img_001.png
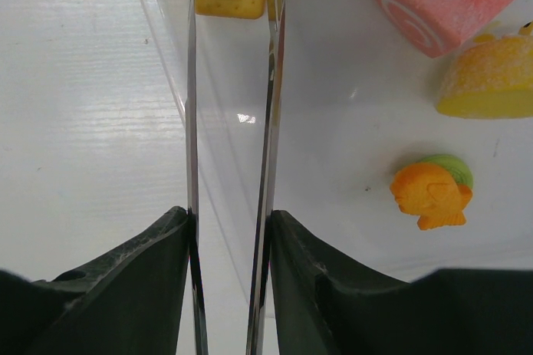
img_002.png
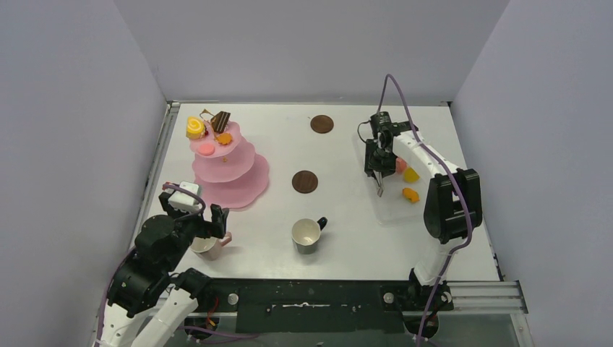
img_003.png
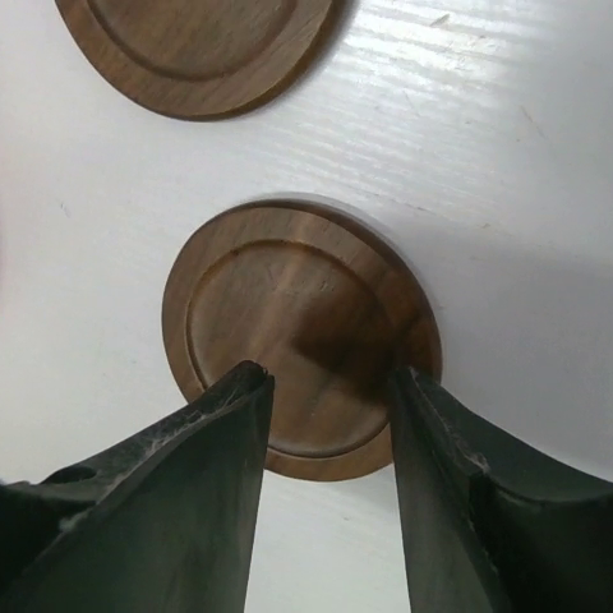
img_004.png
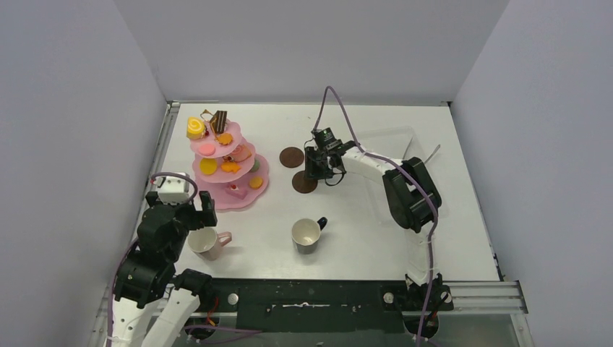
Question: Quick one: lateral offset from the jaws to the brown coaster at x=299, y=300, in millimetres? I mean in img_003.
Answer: Left 9 mm.

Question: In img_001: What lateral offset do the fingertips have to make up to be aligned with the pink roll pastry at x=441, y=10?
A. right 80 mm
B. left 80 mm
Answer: A

